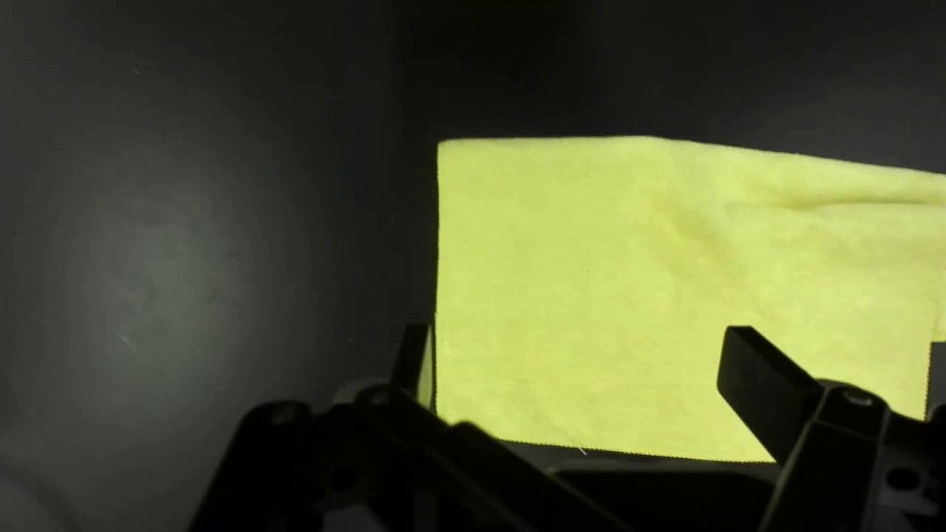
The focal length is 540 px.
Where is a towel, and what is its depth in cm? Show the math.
Location: (590, 281)
Opposite edges: (683, 457), (695, 142)
Size in pixels = √((695 − 683)² + (457 − 142)²) = 315 px
True size ≈ 19.0 cm
Distance from the camera = focal length × true size / size in pixels = 540 × 19.0 / 315 = 32.6 cm
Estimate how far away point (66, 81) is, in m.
0.36
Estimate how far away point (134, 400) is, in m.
0.38
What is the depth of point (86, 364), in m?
0.38
